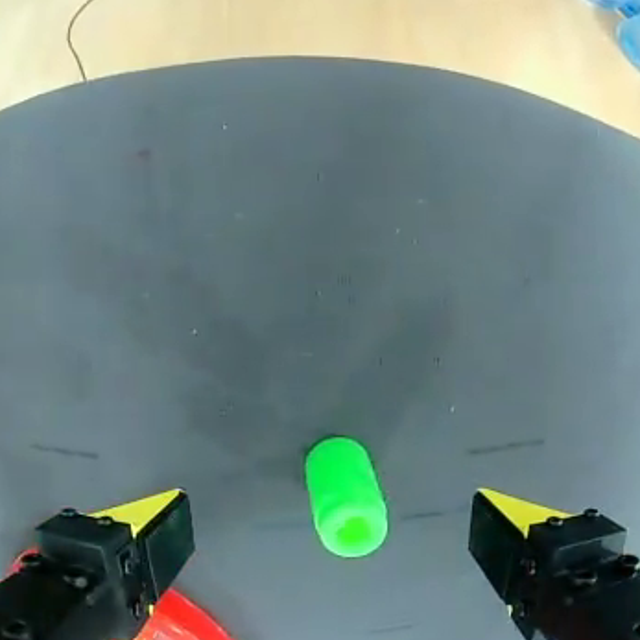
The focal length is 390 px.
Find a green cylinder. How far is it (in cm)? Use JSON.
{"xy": [349, 506], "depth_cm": 11.6}
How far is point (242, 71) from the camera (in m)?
0.138
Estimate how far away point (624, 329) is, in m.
0.177
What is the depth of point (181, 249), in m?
0.148
